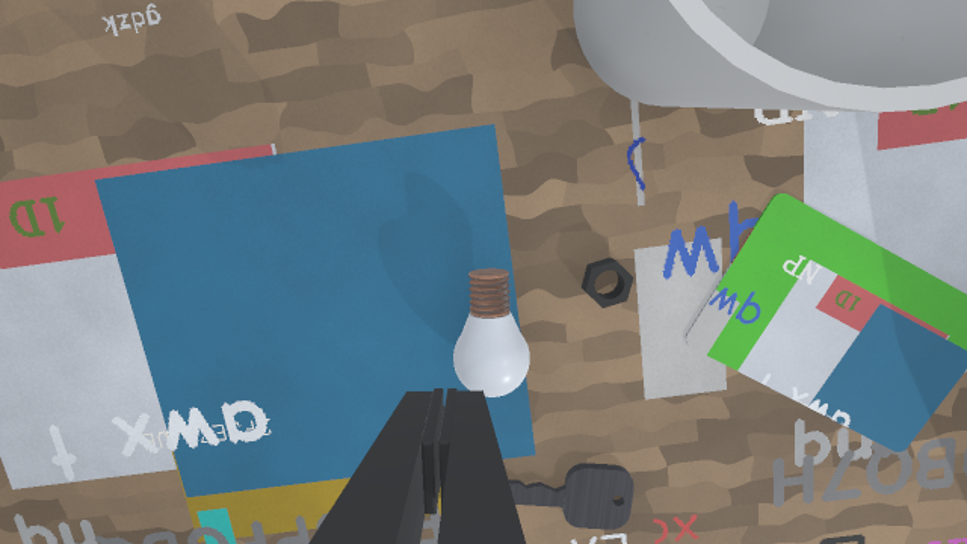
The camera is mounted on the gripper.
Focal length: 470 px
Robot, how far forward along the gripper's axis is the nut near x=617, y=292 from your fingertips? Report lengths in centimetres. 3.6 centimetres.
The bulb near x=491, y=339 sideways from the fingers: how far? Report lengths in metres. 0.011 metres to the right.
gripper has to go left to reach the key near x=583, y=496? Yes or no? No.
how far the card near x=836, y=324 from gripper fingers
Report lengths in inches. 5.0 inches.
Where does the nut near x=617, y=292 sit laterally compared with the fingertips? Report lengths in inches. 1.9 inches to the right.
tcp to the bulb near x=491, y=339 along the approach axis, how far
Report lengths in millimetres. 20 millimetres.
